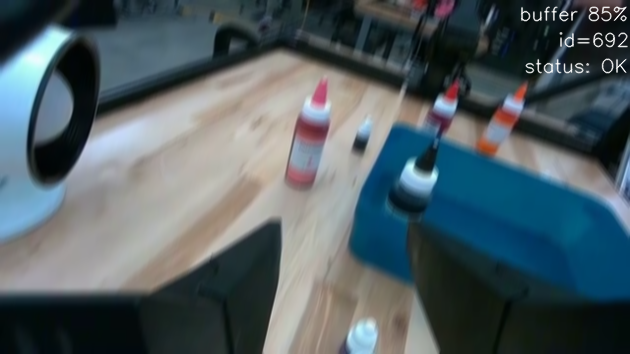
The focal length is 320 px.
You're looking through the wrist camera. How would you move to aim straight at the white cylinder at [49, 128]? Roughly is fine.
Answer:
left by 0.19 metres; up by 0.02 metres
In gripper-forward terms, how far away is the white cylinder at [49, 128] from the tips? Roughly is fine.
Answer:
0.11 metres
